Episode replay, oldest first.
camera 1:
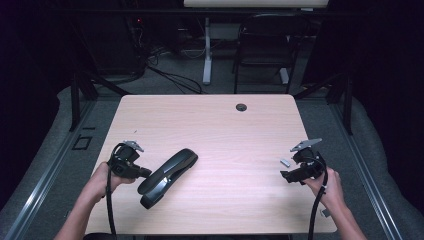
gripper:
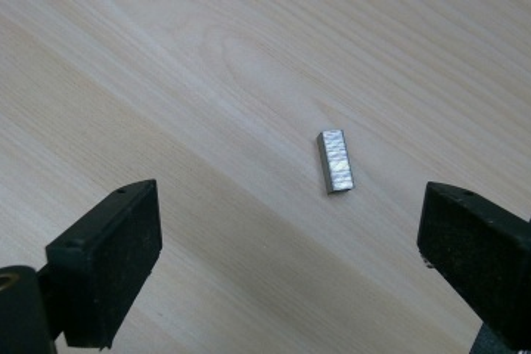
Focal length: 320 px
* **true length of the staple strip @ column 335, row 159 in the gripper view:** 3.4 centimetres
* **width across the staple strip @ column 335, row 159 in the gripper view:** 1.4 centimetres
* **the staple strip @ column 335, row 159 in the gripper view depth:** 17.6 centimetres
